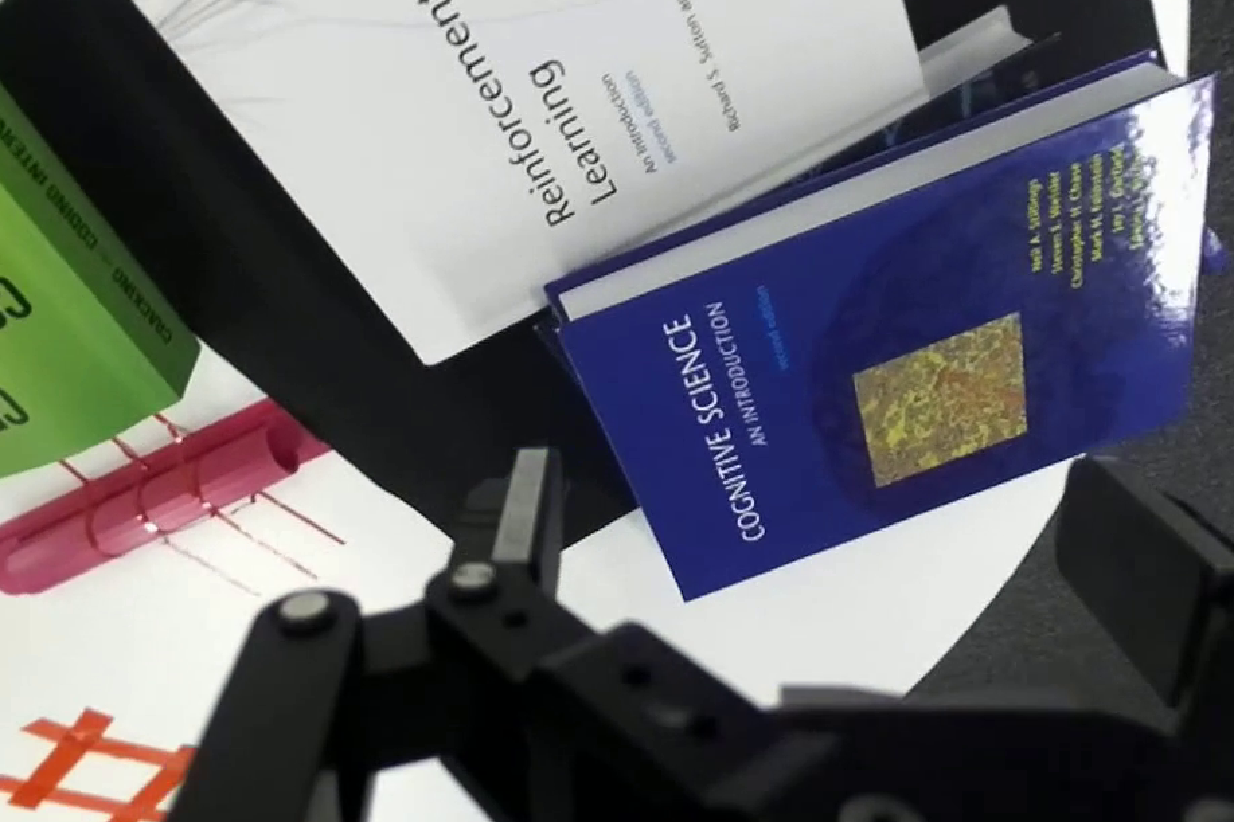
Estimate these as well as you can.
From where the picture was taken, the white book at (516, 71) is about 13.1 in away.
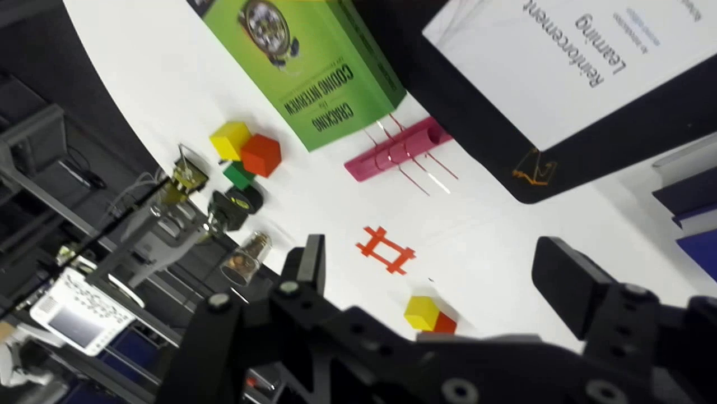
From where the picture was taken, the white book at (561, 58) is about 15.1 in away.
